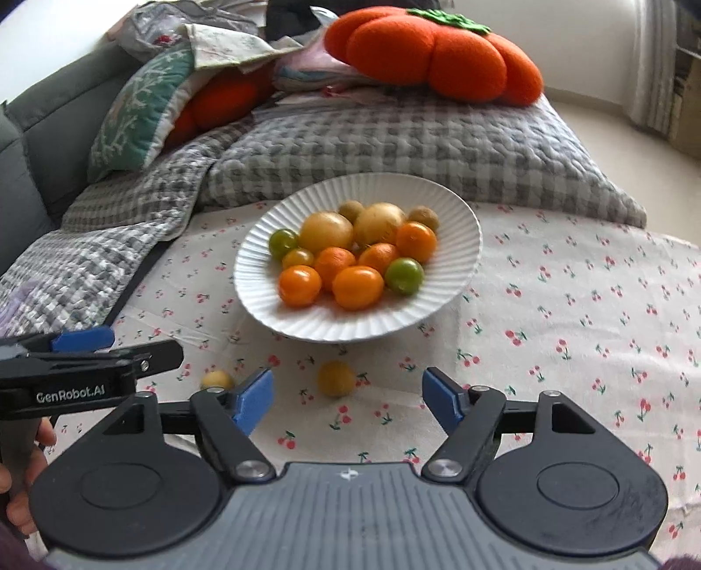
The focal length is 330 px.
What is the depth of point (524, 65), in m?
0.331
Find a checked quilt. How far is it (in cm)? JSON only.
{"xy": [394, 149], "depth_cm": 34.7}
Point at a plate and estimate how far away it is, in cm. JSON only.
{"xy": [465, 246], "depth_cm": 24.6}
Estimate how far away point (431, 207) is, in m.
0.295
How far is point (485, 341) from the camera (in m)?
0.229
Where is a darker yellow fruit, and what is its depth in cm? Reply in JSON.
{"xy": [336, 378], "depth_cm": 21.7}
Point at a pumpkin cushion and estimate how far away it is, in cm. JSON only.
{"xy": [434, 57], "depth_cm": 33.2}
